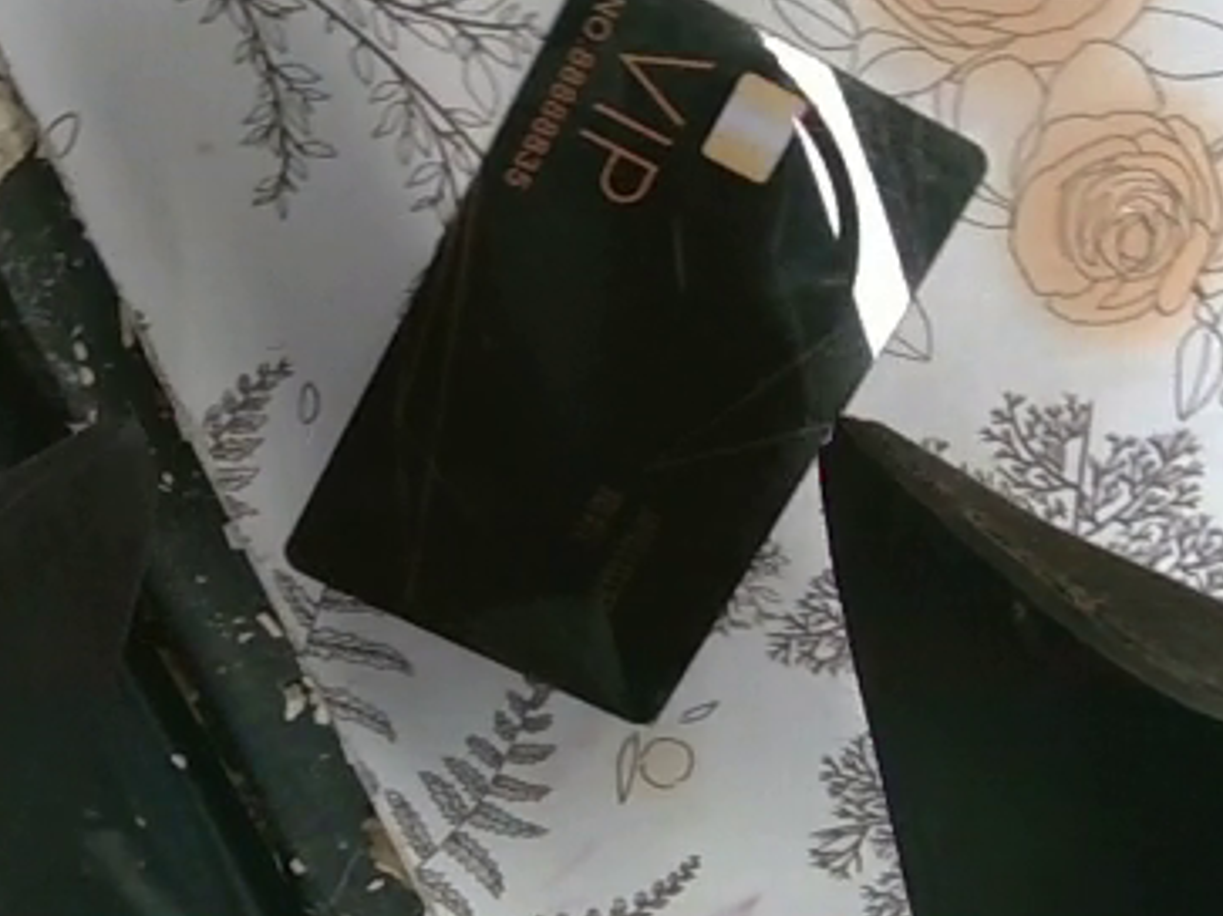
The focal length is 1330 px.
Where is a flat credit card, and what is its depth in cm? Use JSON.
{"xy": [648, 335], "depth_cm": 16.1}
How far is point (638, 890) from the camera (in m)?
0.18
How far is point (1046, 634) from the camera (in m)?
0.09
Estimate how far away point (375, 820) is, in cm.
19.2
